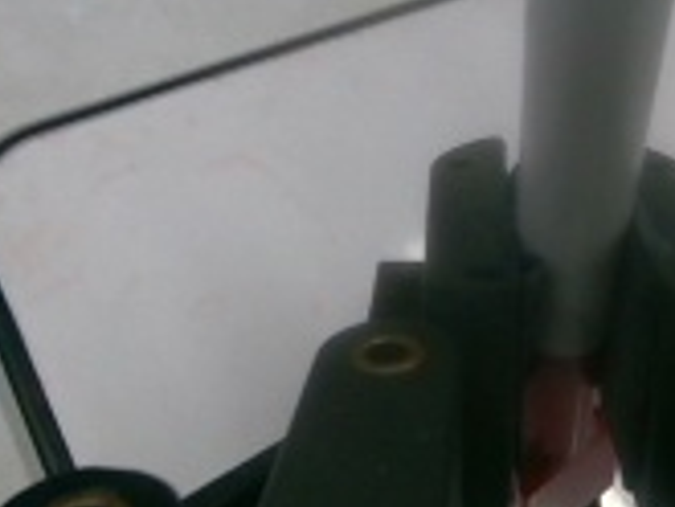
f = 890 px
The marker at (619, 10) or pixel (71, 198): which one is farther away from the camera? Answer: My answer is pixel (71, 198).
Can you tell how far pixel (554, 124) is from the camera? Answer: Roughly 3.0 inches.
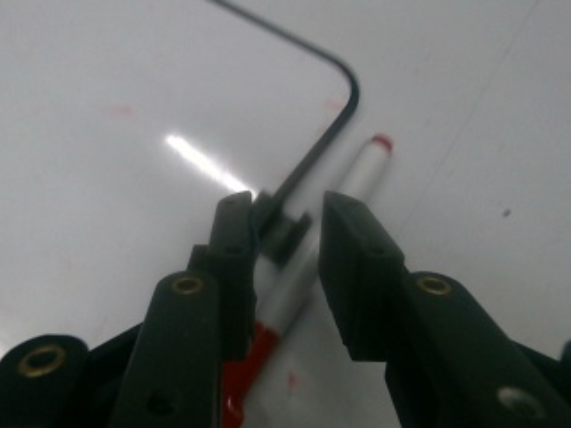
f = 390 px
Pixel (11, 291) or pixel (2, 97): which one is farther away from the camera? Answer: My answer is pixel (2, 97).
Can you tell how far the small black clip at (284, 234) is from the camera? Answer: Roughly 4.8 inches.
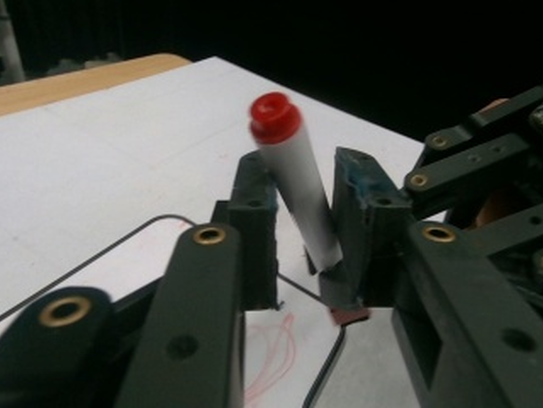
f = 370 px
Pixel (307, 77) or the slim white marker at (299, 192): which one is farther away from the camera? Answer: My answer is pixel (307, 77).
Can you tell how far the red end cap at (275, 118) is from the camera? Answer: Roughly 3.5 inches.
